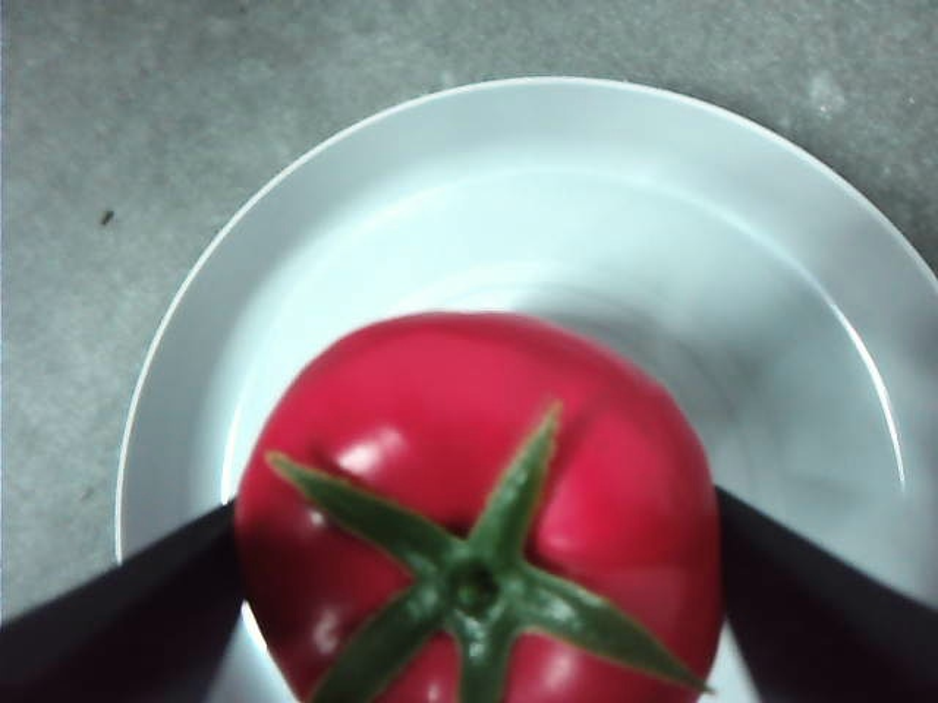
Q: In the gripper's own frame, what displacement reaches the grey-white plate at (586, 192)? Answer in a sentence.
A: It's 0.9 inches to the right, 2.0 inches up and 2.1 inches forward in the gripper's frame.
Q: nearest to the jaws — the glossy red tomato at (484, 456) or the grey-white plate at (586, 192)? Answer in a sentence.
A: Out of the glossy red tomato at (484, 456) and the grey-white plate at (586, 192), the TCP is closer to the glossy red tomato.
